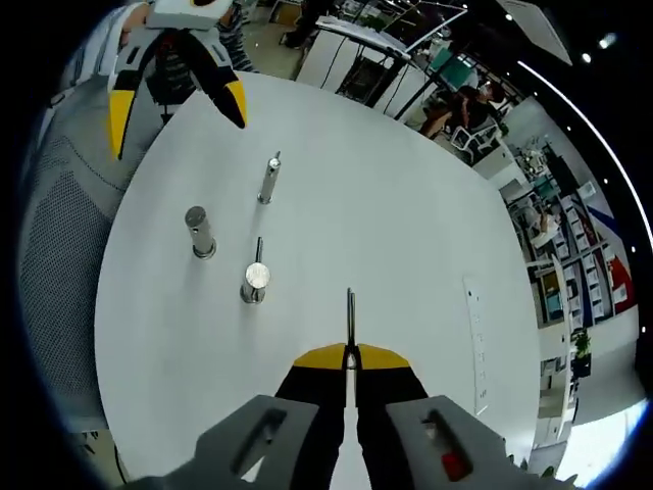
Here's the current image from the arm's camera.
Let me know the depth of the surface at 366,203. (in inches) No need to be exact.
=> about 13 inches
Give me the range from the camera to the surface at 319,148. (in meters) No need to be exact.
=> about 0.33 meters
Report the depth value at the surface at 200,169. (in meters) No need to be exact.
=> about 0.22 meters
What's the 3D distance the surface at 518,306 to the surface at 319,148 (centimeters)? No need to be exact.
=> about 71 centimeters
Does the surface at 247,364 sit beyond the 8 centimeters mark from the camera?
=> yes
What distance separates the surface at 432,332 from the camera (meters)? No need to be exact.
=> about 0.29 meters
